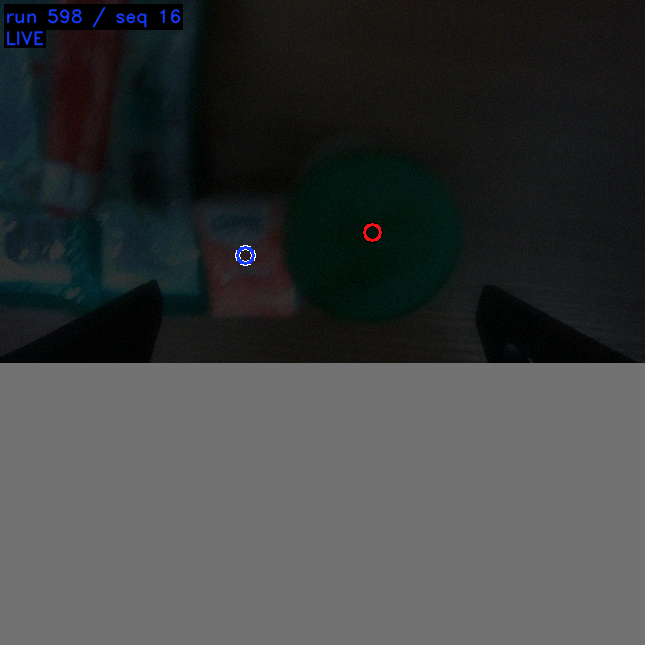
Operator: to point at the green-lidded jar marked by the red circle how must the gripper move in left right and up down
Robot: 1.9cm to the right, 0.6cm up
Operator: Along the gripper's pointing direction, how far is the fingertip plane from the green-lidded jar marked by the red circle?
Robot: About 2.7cm
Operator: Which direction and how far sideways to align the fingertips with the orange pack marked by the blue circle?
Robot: 4.2cm to the left
